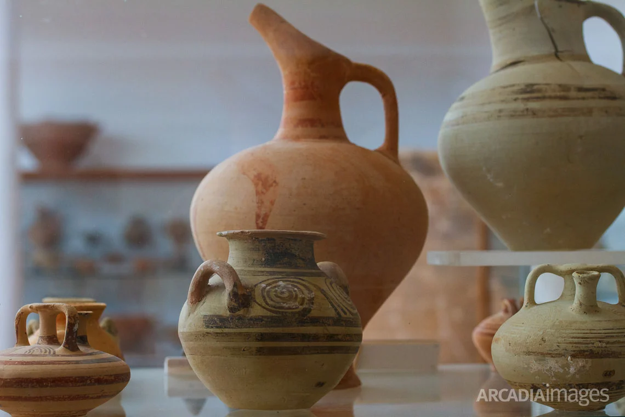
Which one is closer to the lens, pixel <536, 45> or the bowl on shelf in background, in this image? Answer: Looks like pixel <536, 45>.
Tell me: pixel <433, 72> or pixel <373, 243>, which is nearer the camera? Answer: Pixel <373, 243> is in front.
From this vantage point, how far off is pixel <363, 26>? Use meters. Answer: About 2.59 m.
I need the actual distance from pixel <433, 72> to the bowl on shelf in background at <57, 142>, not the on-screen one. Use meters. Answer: 0.89 m
